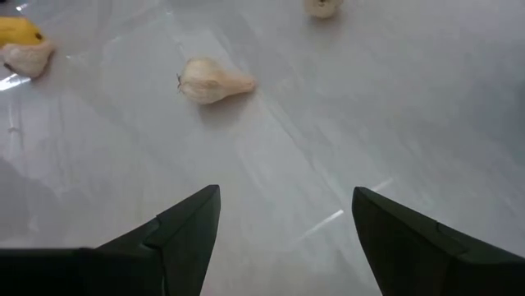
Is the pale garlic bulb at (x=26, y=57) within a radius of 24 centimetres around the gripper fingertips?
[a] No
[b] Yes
[a] No
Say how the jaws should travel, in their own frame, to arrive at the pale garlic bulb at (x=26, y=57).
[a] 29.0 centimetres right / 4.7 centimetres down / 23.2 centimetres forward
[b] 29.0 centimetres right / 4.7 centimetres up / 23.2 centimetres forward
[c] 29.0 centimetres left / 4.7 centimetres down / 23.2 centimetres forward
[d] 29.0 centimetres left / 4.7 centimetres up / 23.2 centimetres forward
[d] 29.0 centimetres left / 4.7 centimetres up / 23.2 centimetres forward
